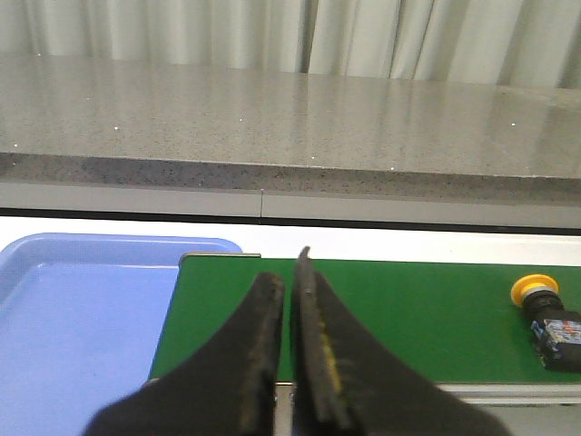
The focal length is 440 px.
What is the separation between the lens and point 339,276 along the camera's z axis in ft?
1.405

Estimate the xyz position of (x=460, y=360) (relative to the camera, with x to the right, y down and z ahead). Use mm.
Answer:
(129, 124, 342)

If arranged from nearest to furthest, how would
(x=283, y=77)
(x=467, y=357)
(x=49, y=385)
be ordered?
(x=467, y=357) < (x=49, y=385) < (x=283, y=77)

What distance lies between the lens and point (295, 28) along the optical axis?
109.4 centimetres

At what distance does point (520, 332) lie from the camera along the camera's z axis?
37.2cm

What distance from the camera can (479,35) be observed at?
1.155 meters

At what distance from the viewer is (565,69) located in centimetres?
118.0

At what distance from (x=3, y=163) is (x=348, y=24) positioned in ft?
2.785

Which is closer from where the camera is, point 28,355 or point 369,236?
point 28,355

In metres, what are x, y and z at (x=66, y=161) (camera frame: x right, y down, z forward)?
(-0.291, -0.047, 0.582)

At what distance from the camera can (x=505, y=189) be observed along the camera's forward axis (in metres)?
0.624

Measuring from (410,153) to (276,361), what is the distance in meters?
0.624

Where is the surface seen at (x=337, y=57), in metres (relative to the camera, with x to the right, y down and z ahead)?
(0.120, -0.366, 1.168)

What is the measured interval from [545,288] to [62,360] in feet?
1.389

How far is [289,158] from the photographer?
0.624 metres

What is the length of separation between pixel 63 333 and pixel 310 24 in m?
0.923

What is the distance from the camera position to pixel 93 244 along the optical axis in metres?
0.517

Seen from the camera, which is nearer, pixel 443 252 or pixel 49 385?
pixel 49 385

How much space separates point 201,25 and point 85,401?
37.44 inches

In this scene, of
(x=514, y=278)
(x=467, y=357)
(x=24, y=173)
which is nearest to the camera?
(x=467, y=357)

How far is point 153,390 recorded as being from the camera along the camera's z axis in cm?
6.4

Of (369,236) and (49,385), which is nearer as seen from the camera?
(49,385)

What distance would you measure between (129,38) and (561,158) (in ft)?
3.232
